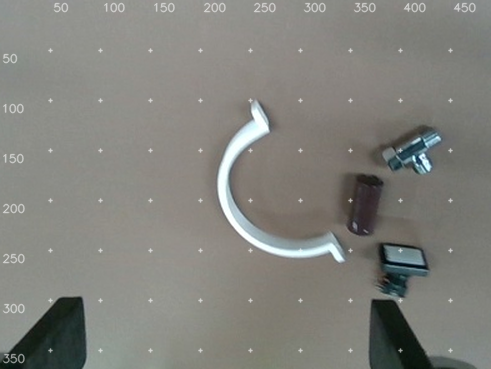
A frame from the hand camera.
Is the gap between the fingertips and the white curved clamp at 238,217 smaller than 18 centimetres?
No.

